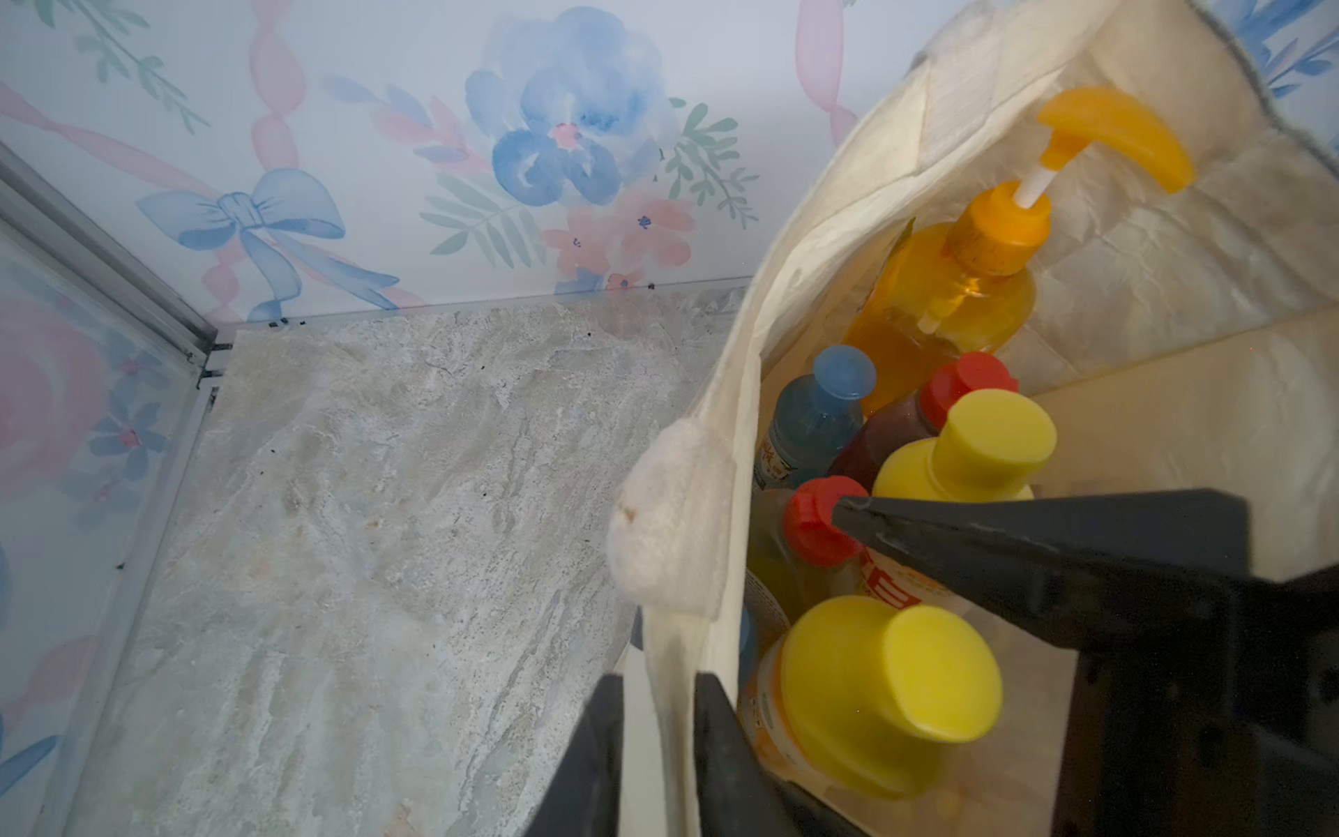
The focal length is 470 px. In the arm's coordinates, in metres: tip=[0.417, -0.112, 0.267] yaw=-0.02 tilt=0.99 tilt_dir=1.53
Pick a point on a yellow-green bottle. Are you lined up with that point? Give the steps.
Yellow-green bottle: at (819, 522)
Spot straight below the gripper: (660, 691)
Offset right in the picture ≈ 0.059 m
Offset up in the picture ≈ 0.053 m
Picture right, in the arm's axes = (cos(yaw), sin(yaw)) = (cos(-0.02), sin(-0.02)) = (1.000, -0.020)
Picture up, in the arm's axes = (-sin(yaw), cos(yaw)) = (0.020, 1.000)
Move = offset right · picture right + offset up · picture up = 0.059 · (1.000, -0.020) + 0.053 · (0.020, 1.000) = (0.060, 0.052) m
Target = tip + move = (0.417, -0.112) + (0.060, 0.052) = (0.477, -0.060) m
Length of the move = √(0.060² + 0.052²) = 0.079 m
Lined up (within 0.02 m)? 0.079 ≥ 0.02, so no
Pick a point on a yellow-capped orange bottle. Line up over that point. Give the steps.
Yellow-capped orange bottle: at (992, 434)
Spot straight below the gripper: (660, 691)
Offset right in the picture ≈ 0.103 m
Offset up in the picture ≈ 0.066 m
Picture right, in the arm's axes = (cos(yaw), sin(yaw)) = (cos(-0.02), sin(-0.02)) = (1.000, -0.020)
Picture up, in the arm's axes = (-sin(yaw), cos(yaw)) = (0.020, 1.000)
Move = offset right · picture right + offset up · picture up = 0.103 · (1.000, -0.020) + 0.066 · (0.020, 1.000) = (0.104, 0.064) m
Target = tip + move = (0.417, -0.112) + (0.104, 0.064) = (0.521, -0.048) m
Length of the move = √(0.104² + 0.064²) = 0.122 m
Lined up already (within 0.02 m)? 0.122 ≥ 0.02, so no
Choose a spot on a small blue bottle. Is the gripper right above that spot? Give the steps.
Small blue bottle: at (812, 421)
Spot straight below the gripper: (660, 691)
Offset right in the picture ≈ 0.086 m
Offset up in the picture ≈ 0.127 m
Picture right, in the arm's axes = (cos(yaw), sin(yaw)) = (cos(-0.02), sin(-0.02)) = (1.000, -0.020)
Picture up, in the arm's axes = (-sin(yaw), cos(yaw)) = (0.020, 1.000)
Move = offset right · picture right + offset up · picture up = 0.086 · (1.000, -0.020) + 0.127 · (0.020, 1.000) = (0.089, 0.125) m
Target = tip + move = (0.417, -0.112) + (0.089, 0.125) = (0.506, 0.013) m
Length of the move = √(0.089² + 0.125²) = 0.153 m
Lined up (within 0.02 m)? 0.153 ≥ 0.02, so no
